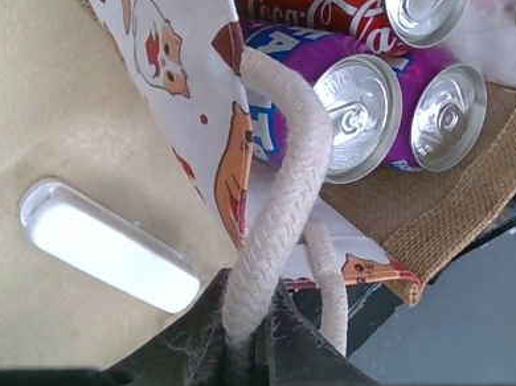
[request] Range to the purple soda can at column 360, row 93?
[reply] 21.0 cm
